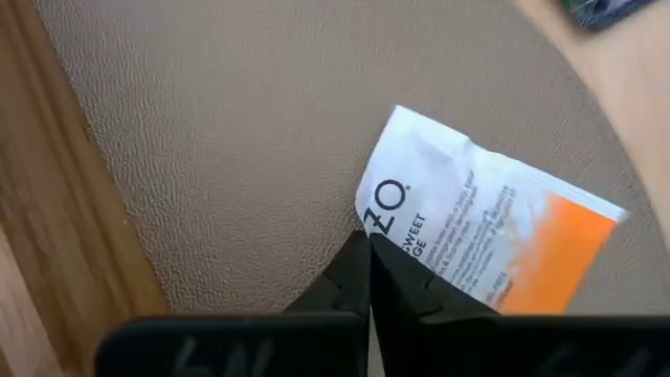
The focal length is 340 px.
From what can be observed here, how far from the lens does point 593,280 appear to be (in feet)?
0.401

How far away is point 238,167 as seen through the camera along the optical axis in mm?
121

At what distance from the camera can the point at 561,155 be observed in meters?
0.128

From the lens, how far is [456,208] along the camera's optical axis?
4.36 inches

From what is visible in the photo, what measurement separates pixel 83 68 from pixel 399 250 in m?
0.129

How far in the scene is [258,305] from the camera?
11.5cm

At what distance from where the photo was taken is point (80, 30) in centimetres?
12.4

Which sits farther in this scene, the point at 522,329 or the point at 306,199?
the point at 306,199

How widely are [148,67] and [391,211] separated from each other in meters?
0.102

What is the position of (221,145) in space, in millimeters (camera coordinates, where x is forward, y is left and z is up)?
(121, 42, 17)

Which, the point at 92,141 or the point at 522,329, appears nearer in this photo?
the point at 522,329

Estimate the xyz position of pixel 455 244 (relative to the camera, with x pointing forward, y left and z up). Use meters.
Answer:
(0.110, -0.038, -0.017)

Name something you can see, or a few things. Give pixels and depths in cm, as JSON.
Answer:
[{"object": "white-and-orange tea packet", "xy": [492, 236], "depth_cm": 11.0}]

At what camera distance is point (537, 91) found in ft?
0.427

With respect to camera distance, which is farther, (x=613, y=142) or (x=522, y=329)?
(x=613, y=142)

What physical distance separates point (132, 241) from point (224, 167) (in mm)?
38

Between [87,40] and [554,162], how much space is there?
0.180m

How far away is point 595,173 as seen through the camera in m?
0.127
